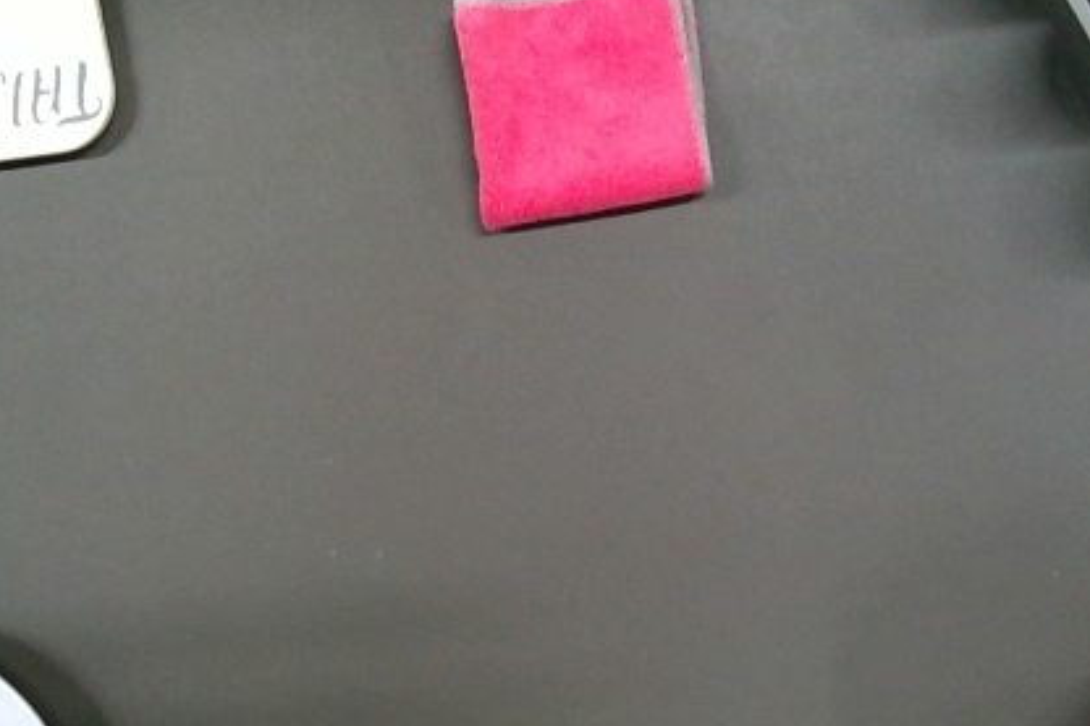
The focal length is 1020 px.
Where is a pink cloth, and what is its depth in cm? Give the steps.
Pixel: (580, 64)
Edges: (471, 106), (697, 75)
Span in pixels = √((697 − 471)² + (106 − 75)²) = 228 px
Real span ≈ 11.6 cm
Depth = focal length × real span / span in pixels = 1020 × 11.6 / 228 = 51.9 cm
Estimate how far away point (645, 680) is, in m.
0.58
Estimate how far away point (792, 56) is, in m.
0.52
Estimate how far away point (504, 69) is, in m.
0.52
